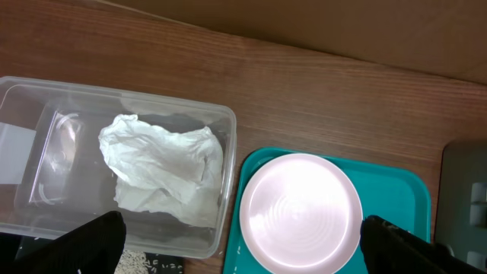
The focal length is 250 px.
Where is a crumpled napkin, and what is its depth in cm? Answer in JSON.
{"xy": [164, 167], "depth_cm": 34.4}
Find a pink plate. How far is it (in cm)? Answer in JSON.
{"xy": [300, 213], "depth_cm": 39.3}
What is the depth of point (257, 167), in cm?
40.6
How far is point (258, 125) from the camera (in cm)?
42.2
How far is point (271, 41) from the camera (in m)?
0.452
